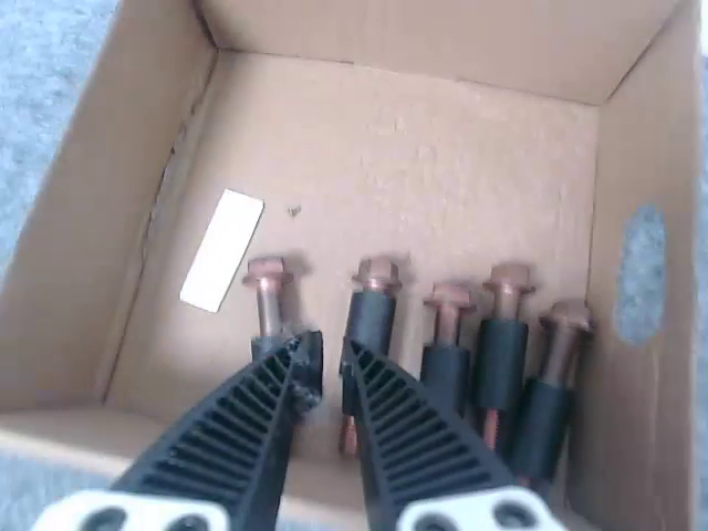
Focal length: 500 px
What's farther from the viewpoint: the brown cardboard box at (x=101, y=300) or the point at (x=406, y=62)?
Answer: the point at (x=406, y=62)
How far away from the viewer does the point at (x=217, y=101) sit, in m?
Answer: about 0.222 m
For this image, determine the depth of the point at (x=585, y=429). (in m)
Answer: about 0.188 m
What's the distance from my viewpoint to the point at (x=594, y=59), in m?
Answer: about 0.204 m
